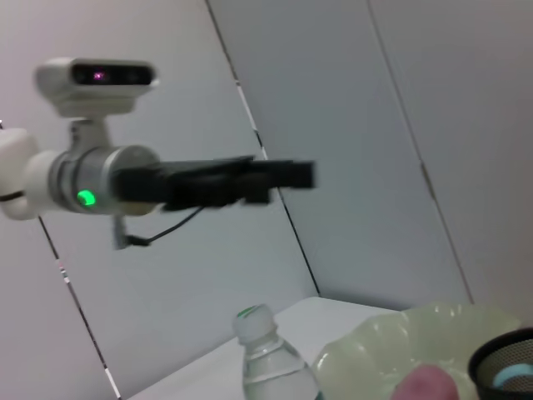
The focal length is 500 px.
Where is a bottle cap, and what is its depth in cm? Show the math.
Pixel: (254, 322)
Edges: (234, 331), (272, 315)
Apparent size = sqrt((272 - 234)^2 + (331 - 315)^2) = 41 px
Real size: about 3.2 cm
Distance = focal length * real size / apparent size = 500 * 3.2 / 41 = 39.0 cm
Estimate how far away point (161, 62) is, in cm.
90.2
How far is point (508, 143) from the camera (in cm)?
49.6
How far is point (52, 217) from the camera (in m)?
0.816
